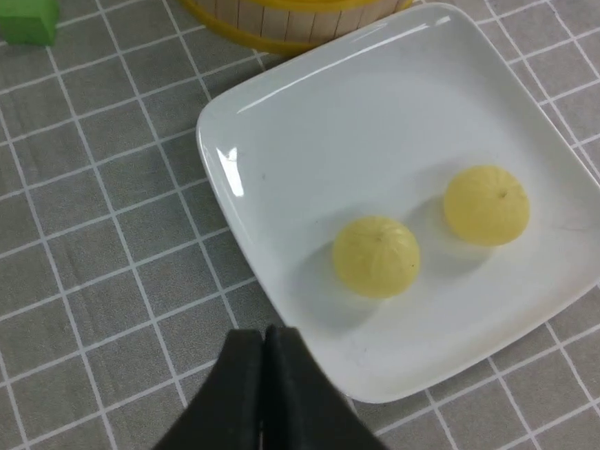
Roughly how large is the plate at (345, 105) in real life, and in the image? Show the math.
Actual size ~ 24.5 cm
Edges: (321, 46), (499, 350)
Size in pixels = sqrt((499 - 321)**2 + (350 - 46)**2) = 352 px
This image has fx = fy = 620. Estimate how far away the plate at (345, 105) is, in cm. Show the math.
Depth = focal length * actual size / size in pixels = 620 * 24.5 / 352 = 43.2 cm
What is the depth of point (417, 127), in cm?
46.2
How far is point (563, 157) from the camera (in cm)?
44.7
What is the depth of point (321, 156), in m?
0.450
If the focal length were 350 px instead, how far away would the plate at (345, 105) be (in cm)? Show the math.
Depth = focal length * actual size / size in pixels = 350 * 24.5 / 352 = 24.4 cm
